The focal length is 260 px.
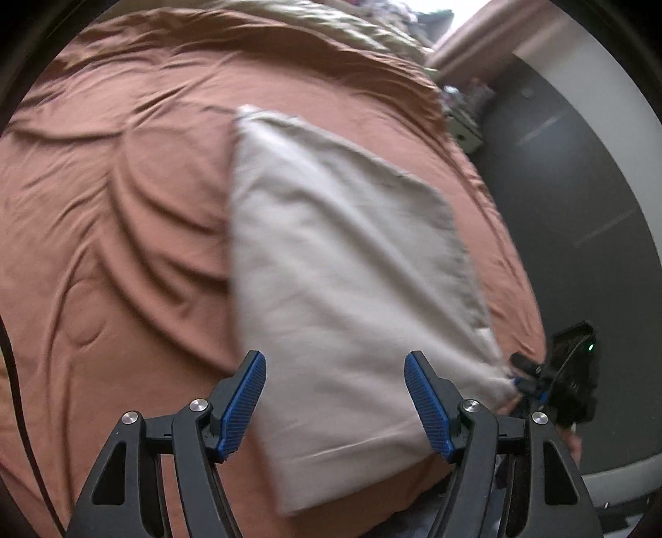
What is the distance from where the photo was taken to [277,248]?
0.621 ft

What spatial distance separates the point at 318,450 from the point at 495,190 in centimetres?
164.4

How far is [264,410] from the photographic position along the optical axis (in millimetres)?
150

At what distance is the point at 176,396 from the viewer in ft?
0.458

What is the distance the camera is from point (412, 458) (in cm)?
16.7

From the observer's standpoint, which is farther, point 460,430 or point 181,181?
point 181,181

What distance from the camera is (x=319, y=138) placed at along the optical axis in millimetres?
260

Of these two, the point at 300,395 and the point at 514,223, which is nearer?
the point at 300,395

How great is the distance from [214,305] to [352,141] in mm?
339

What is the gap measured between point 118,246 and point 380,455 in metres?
0.262

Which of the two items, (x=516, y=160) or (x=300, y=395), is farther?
(x=516, y=160)

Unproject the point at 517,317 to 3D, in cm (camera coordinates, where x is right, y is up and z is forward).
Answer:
(41.7, -6.8, 46.3)

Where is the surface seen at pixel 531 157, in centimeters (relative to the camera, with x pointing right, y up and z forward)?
(115.9, 75.1, 99.6)

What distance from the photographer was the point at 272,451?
5.60 inches

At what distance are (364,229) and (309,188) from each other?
0.209 feet

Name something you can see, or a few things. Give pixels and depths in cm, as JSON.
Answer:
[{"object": "folded cream garment", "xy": [344, 265], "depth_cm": 21.2}]

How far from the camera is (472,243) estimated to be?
1.428 ft

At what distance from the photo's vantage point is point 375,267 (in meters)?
0.226
